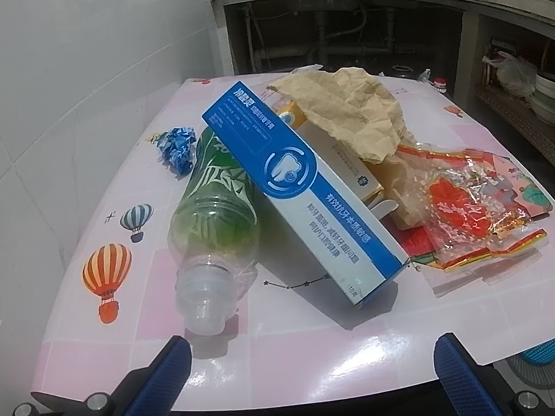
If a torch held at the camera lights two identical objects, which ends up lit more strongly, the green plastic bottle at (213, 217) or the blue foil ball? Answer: the green plastic bottle
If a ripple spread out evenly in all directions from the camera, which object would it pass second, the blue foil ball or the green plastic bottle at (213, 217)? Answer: the blue foil ball
